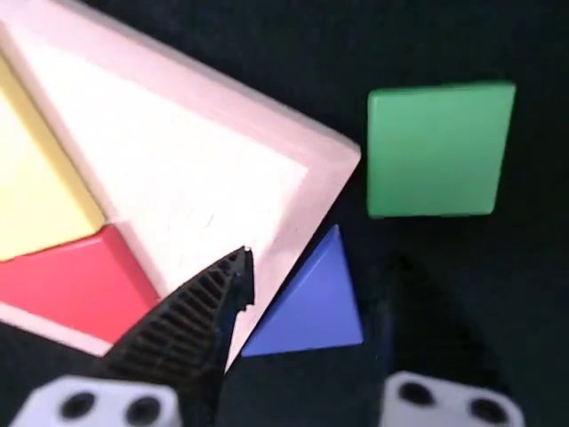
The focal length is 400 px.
What's the z-distance of point [317, 342] from the camera? Answer: In camera coordinates, point [317, 342] has a depth of 15.4 cm.
Need depth of the blue triangle at [312, 307] from the camera. Answer: The blue triangle at [312, 307] sits 14.5 cm from the camera.
the depth at the tray at [302, 214]? Answer: The distance between the lens and the tray at [302, 214] is 13.0 cm.
Can you tell how far point [396, 49] is from the camera? Answer: From the viewpoint of this photo, point [396, 49] is 10.7 cm away.
Distance between the blue triangle at [312, 307] and the tray at [302, 214] please Answer: The blue triangle at [312, 307] and the tray at [302, 214] are 3.7 cm apart.
Tell me the distance from the viewpoint to point [515, 154]. Answer: Relative to the camera, point [515, 154] sits at a depth of 11.9 cm.
